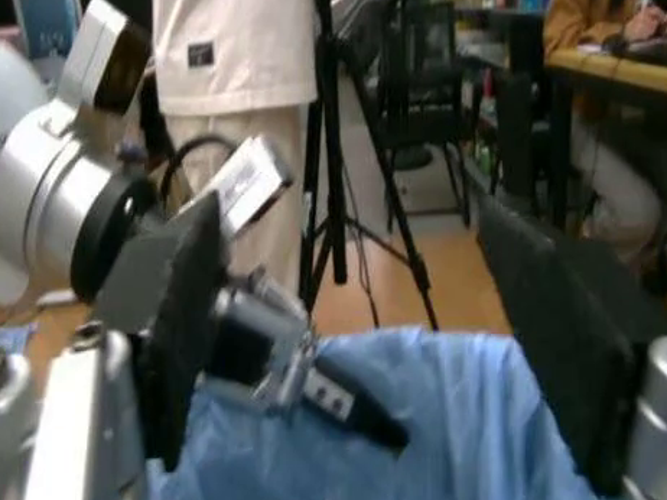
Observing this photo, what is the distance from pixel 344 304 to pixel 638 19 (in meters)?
1.250

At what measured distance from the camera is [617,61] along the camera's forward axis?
1.336 metres

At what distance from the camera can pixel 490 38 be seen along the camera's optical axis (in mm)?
2957

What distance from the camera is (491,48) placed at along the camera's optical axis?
2.871 m

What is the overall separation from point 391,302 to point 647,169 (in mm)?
947

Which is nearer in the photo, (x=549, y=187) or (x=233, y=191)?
(x=233, y=191)

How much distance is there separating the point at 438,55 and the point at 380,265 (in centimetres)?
103.3

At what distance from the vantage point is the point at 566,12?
1.637 m

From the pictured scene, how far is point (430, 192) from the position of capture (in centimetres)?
293.2

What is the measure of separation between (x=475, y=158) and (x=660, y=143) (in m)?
1.395

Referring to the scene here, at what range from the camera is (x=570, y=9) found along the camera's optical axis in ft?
5.367

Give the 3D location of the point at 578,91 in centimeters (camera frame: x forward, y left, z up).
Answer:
(164.2, -83.9, 40.8)

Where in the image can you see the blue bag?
(423,448)

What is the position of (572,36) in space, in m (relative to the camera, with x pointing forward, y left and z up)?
(1.600, -0.802, 0.538)

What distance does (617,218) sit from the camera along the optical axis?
1579 mm

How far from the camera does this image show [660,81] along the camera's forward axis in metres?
1.147

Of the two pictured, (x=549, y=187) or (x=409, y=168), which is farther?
(x=409, y=168)
